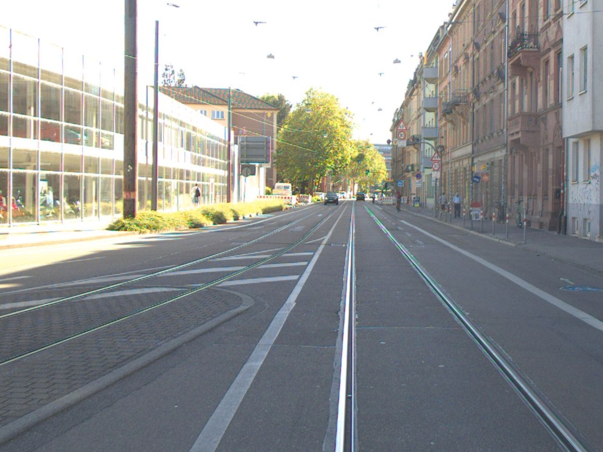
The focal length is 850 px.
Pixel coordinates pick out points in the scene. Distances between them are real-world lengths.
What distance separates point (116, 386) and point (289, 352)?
6.34 ft

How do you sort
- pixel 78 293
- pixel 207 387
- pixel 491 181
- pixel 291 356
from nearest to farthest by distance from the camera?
pixel 207 387, pixel 291 356, pixel 78 293, pixel 491 181

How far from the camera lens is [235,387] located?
685 centimetres

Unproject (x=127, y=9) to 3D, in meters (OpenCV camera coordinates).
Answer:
(-6.58, -7.86, 32.95)

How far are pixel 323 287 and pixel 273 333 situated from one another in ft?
14.2

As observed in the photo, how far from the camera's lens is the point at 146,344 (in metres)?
8.58

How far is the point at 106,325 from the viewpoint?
9607 millimetres

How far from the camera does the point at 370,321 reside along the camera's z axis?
10116mm

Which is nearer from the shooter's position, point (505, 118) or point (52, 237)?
point (52, 237)

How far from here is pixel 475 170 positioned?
56.6m

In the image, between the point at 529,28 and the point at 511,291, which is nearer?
the point at 511,291

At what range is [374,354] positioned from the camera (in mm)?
8037

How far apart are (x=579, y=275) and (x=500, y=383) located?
998 centimetres

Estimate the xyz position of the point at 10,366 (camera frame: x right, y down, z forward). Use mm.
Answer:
(-2437, 1123, 7545)

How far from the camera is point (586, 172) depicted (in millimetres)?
29182

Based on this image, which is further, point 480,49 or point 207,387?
point 480,49

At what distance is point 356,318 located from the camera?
10518mm

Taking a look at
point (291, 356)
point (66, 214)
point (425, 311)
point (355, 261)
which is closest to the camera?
point (291, 356)

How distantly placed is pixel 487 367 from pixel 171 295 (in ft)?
20.4

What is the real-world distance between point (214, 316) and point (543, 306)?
14.8 ft

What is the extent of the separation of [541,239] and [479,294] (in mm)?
15766

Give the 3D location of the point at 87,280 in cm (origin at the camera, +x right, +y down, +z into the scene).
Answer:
(-352, 86, 1466)

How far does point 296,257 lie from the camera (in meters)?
19.7
